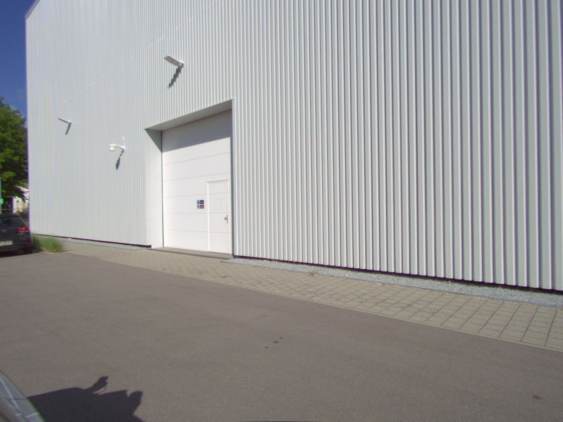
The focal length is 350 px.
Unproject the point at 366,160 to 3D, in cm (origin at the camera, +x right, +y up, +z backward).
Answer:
(170, 98, -701)

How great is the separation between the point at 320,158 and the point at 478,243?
11.4ft

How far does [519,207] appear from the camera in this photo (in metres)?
5.29

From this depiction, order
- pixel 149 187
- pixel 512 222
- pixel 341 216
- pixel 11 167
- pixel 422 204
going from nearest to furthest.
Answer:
pixel 512 222, pixel 422 204, pixel 341 216, pixel 149 187, pixel 11 167

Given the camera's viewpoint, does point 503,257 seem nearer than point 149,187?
Yes

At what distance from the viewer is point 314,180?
7.79 metres

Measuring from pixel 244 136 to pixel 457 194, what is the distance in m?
5.50

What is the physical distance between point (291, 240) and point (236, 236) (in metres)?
1.92

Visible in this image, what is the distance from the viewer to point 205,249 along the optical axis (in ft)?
38.3

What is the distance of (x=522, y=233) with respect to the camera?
5281 mm

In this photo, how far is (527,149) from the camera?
520 cm

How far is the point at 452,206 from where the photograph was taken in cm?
589

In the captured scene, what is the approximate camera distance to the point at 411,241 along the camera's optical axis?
6419 millimetres

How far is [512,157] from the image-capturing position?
5.34 metres

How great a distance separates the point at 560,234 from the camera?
16.4ft

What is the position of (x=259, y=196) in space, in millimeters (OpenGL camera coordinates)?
(-552, 365, -8986)

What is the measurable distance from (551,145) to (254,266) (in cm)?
606

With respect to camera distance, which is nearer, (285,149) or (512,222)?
(512,222)

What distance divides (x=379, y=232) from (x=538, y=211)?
2.54 meters

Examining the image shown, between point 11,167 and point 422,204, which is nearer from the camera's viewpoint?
point 422,204

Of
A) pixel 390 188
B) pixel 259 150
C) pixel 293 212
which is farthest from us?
pixel 259 150

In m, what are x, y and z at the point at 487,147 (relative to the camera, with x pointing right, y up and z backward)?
(3.26, 0.97, -5.54)

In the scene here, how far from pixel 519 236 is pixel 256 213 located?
570 centimetres
